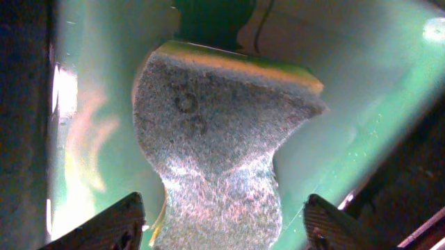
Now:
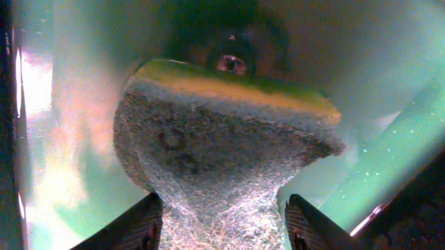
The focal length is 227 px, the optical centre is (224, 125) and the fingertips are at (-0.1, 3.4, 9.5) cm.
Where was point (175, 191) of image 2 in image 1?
[186, 153]
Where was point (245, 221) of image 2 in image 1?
[245, 185]
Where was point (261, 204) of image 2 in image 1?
[259, 168]
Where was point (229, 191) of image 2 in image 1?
[232, 150]
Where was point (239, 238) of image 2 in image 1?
[241, 200]
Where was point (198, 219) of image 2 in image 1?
[205, 179]
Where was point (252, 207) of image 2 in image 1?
[251, 170]
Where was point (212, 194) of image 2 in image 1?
[218, 151]
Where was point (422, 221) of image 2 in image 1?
[400, 186]
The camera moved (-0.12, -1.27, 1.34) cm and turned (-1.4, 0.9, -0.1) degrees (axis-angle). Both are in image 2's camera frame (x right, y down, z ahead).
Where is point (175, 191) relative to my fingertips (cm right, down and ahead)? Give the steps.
Same point in image 1: (186, 153)
Lens distortion: small
Without the rotation = (186, 153) rotated by (1.4, -0.9, 0.1) degrees = (182, 147)
Shift in y = 147 - 191 = -44 px
Pixels from centre = 147 - 125 = 22 px
Depth = (focal length · move down - pixels from centre · move ahead) / shift = (227 · (-1.27) - 22 · 1.34) / (-44) = (-288.29 - 29.48) / (-44) = -317.77 / (-44) = 7.2 cm
Right of the camera = (x - centre x) · depth / focal length = (175 - 224) · 7.2 / 227 = -1.6 cm
Down from the camera = (y - centre y) · depth / focal length = (191 - 125) · 7.2 / 227 = 2.1 cm
From the fingertips = (right, down, depth) - fingertips = (-1.6, 2.1, 7.2) - (-0.1, 3.4, 9.5) = (-1.5, -1.3, -2.3) cm
Would the fingertips close on that exact spot? no
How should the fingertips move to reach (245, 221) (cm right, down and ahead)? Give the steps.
Same point in image 1: (245, 185)
Lens distortion: small
Without the rotation = (245, 185) rotated by (1.4, -0.9, 0.1) degrees = (241, 179)
Shift in y = 179 - 221 = -42 px
Pixels from centre = 179 - 125 = 54 px
Depth = (focal length · move down - pixels from centre · move ahead) / shift = (227 · (-1.27) - 54 · 1.34) / (-42) = (-288.29 - 72.36) / (-42) = -360.65 / (-42) = 8.6 cm
Right of the camera = (x - centre x) · depth / focal length = (245 - 224) · 8.6 / 227 = 0.8 cm
Down from the camera = (y - centre y) · depth / focal length = (221 - 125) · 8.6 / 227 = 3.6 cm
From the fingertips = (right, down, depth) - fingertips = (0.8, 3.6, 8.6) - (-0.1, 3.4, 9.5) = (0.9, 0.2, -0.9) cm
Would the fingertips close on that exact spot? yes
